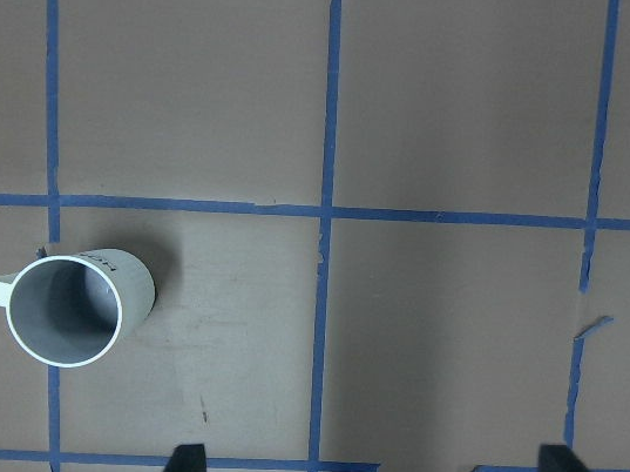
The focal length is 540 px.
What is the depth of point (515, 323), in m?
0.50
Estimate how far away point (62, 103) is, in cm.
47.0
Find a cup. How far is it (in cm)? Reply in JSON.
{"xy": [70, 304], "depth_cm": 48.2}
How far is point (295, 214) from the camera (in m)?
0.48
